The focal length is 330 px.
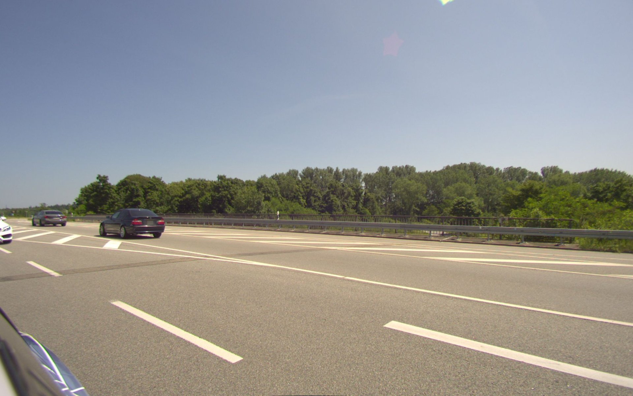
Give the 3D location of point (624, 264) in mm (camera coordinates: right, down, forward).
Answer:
(8130, 1709, 8554)

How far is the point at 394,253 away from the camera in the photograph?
10726 millimetres

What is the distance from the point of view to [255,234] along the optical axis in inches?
819

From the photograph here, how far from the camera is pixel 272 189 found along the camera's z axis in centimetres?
7002

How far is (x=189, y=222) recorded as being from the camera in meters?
29.9

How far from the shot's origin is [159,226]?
46.8ft

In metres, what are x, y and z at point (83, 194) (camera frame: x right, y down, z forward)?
(-52.06, -0.54, 75.13)

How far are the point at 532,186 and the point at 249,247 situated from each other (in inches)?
1223

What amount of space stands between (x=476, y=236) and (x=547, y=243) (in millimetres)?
2890

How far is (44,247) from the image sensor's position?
12680mm

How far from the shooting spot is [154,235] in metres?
14.1

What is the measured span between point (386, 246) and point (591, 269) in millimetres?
6625

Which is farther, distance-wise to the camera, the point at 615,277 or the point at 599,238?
the point at 599,238

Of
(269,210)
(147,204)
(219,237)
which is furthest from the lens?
(147,204)

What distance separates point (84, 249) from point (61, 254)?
1.12m

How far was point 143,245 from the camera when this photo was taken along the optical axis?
13.0m

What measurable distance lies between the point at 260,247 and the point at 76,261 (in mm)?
5499

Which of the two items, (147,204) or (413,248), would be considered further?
(147,204)

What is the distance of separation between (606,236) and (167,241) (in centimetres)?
1781

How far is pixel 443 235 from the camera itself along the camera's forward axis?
17.2 m

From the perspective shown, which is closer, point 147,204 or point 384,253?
point 384,253

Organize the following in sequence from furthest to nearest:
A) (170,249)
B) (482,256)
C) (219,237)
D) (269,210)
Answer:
(269,210) → (219,237) → (170,249) → (482,256)

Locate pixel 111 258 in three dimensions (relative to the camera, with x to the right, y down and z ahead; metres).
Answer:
(-5.88, 1.75, 9.68)
